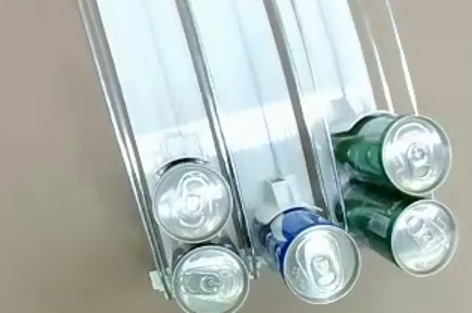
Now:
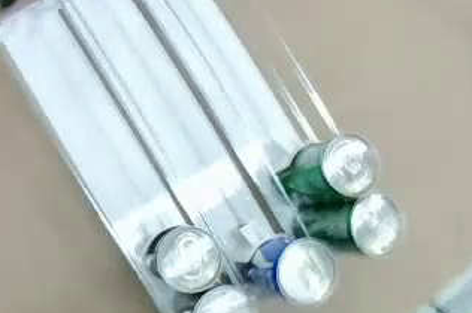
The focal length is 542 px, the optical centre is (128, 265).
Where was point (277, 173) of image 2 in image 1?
[334, 135]
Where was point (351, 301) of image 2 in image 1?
[372, 304]
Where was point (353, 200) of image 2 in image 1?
[406, 196]
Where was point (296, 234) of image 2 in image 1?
[336, 211]
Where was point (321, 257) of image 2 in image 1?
[345, 252]
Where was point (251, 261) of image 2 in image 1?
[270, 225]
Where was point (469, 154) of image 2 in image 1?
out of view
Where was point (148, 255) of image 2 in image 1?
[160, 180]
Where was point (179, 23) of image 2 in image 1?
out of view
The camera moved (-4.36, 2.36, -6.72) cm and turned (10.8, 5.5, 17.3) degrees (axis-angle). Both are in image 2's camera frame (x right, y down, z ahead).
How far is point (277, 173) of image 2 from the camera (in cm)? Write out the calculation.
Same point in image 1: (334, 135)
Lens distortion: too large to triangulate
Depth ≈ 51.1 cm
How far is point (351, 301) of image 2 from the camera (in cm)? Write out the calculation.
Same point in image 1: (372, 304)
Lens distortion: too large to triangulate
Depth ≈ 55.5 cm
